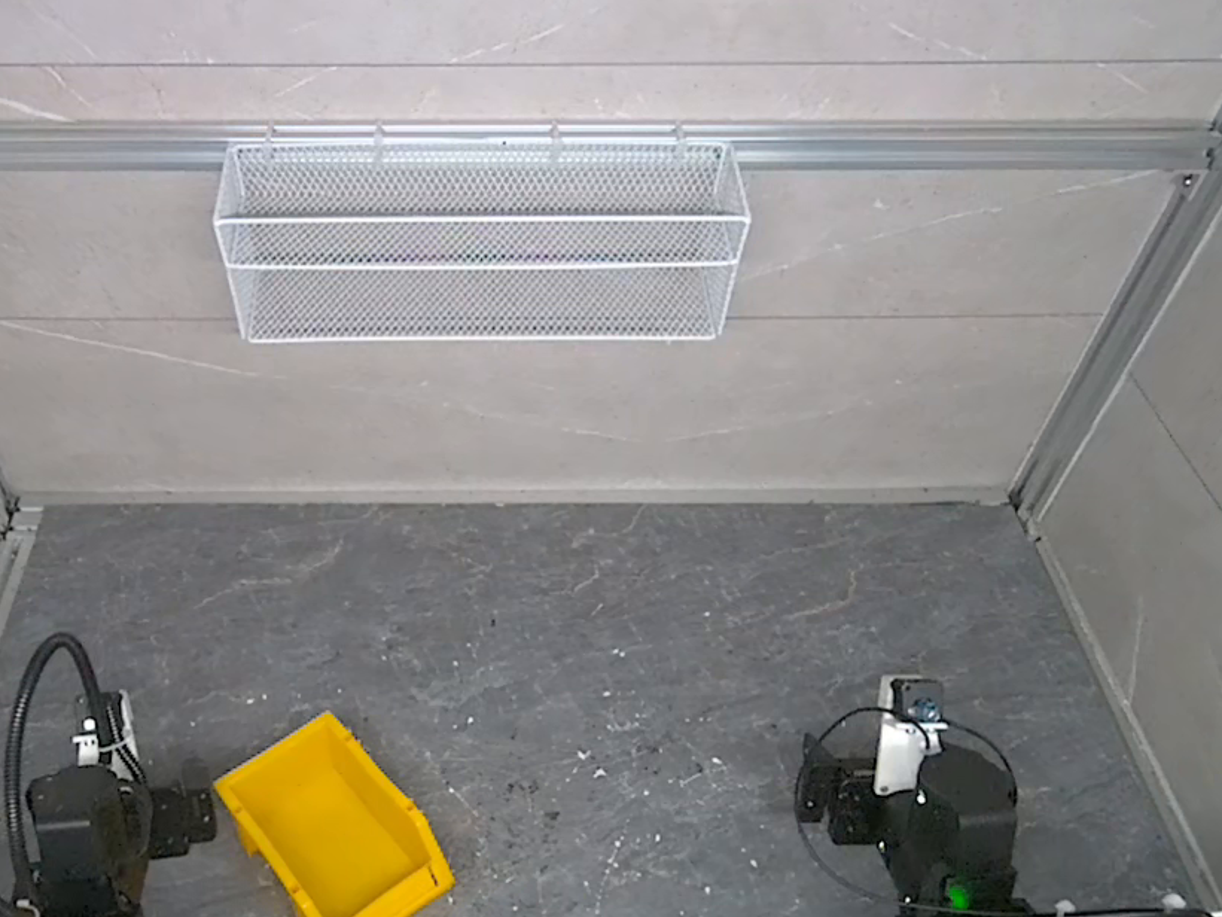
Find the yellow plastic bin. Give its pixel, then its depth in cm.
(366, 859), 95.9 cm
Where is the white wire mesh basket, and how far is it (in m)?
(354, 253), 0.905 m
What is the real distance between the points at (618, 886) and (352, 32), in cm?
74.5
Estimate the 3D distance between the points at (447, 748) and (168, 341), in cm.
49.7
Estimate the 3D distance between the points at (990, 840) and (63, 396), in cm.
97.6
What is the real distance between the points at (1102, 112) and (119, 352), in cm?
93.7
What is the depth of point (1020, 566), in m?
1.189
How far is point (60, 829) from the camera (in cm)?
71.0
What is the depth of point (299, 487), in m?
1.271
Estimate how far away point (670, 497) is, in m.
1.253
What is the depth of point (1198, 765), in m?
1.030
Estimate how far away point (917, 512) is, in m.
1.236
